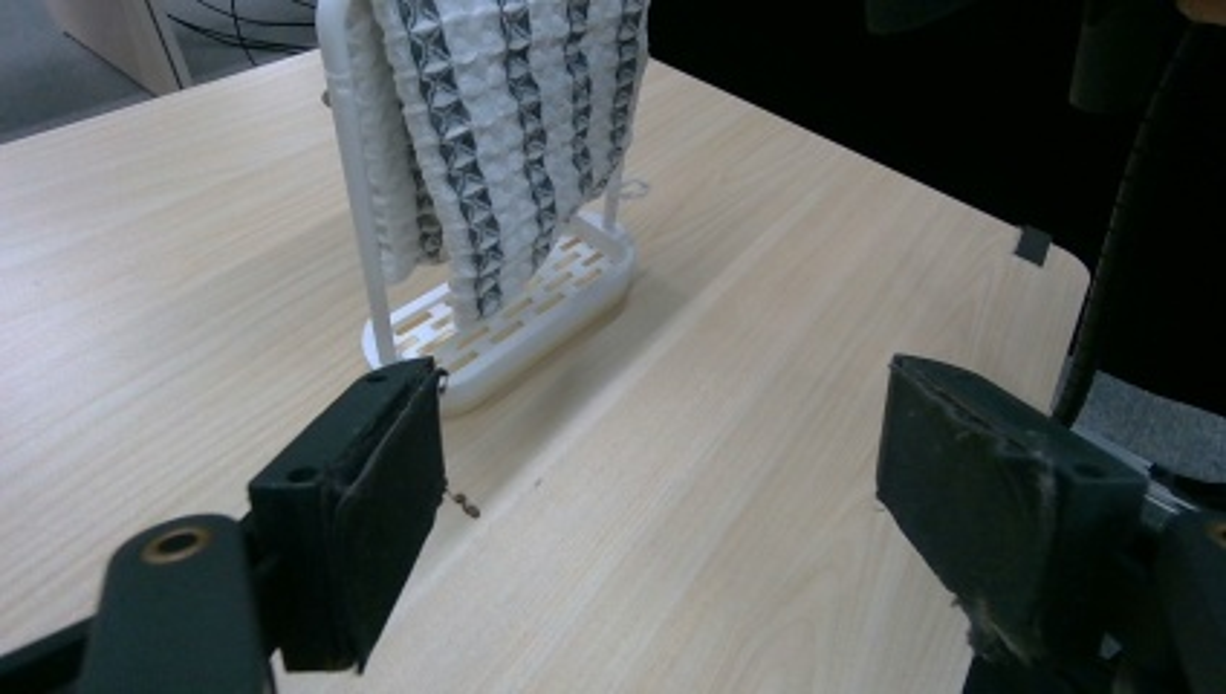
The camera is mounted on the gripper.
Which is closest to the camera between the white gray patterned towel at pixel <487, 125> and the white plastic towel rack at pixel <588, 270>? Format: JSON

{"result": "white gray patterned towel"}

